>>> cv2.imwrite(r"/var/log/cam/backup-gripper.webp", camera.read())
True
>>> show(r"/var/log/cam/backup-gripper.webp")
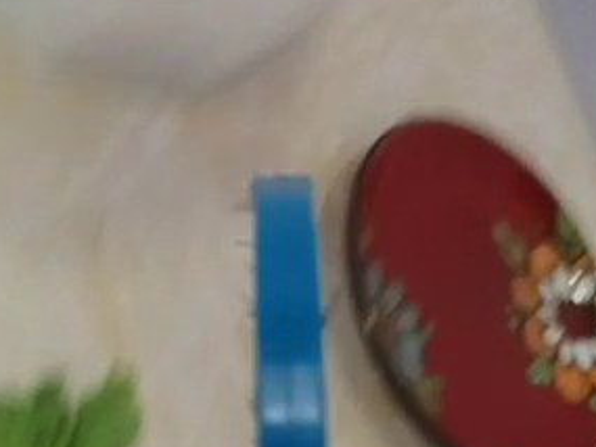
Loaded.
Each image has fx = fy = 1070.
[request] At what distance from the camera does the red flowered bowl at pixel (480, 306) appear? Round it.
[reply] 44 cm
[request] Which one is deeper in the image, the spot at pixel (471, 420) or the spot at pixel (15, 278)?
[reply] the spot at pixel (471, 420)
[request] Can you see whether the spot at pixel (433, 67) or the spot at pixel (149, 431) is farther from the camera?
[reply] the spot at pixel (433, 67)
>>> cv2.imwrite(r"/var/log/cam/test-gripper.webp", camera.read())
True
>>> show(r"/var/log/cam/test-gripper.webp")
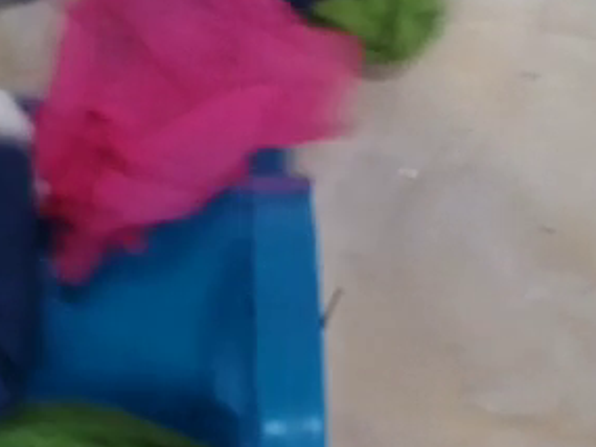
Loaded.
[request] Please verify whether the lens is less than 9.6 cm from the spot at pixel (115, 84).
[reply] no
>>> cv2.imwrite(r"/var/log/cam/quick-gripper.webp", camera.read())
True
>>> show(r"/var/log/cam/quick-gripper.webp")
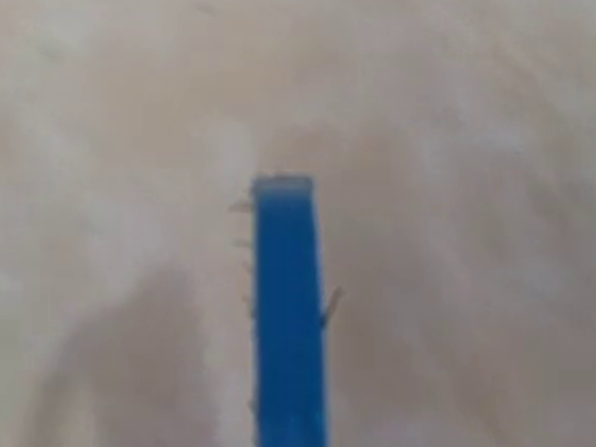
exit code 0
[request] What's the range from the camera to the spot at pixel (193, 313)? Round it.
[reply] 23 cm
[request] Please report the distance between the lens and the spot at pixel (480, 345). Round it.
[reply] 26 cm
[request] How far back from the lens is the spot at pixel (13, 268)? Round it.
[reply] 21 cm
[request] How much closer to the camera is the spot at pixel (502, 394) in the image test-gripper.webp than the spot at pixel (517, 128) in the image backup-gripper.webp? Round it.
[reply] 29 cm
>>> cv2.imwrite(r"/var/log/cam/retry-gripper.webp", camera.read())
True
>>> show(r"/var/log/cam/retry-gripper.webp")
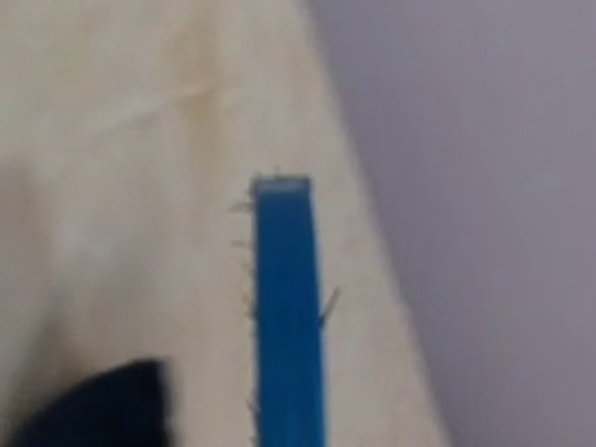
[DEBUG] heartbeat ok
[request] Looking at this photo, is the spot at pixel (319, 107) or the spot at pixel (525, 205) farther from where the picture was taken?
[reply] the spot at pixel (525, 205)
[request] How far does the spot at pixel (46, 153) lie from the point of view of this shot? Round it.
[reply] 20 cm
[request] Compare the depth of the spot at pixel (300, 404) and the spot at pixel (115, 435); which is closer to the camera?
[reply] the spot at pixel (300, 404)
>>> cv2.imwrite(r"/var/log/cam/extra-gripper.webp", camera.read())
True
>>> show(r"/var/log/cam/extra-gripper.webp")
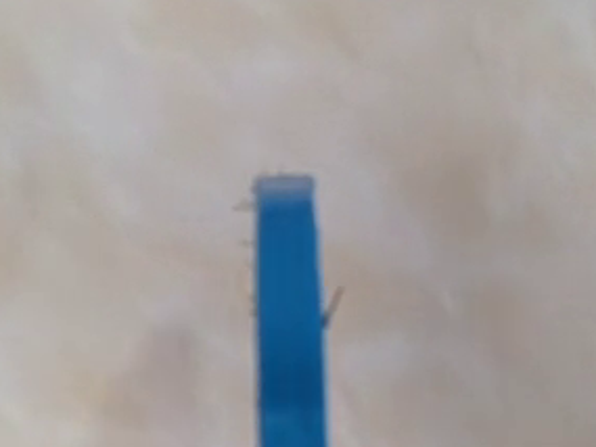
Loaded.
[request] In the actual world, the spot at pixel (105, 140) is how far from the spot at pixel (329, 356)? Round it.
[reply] 8 cm
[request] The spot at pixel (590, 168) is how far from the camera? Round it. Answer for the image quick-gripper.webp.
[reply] 29 cm
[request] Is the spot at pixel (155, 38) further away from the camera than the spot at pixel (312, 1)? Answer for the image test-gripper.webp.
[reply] no
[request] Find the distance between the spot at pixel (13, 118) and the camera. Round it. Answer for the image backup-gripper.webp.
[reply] 34 cm
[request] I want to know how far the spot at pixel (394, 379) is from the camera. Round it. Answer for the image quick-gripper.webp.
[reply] 25 cm
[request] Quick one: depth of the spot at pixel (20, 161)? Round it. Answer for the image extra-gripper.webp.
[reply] 25 cm
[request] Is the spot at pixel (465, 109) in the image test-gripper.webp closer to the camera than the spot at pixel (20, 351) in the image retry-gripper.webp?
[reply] no
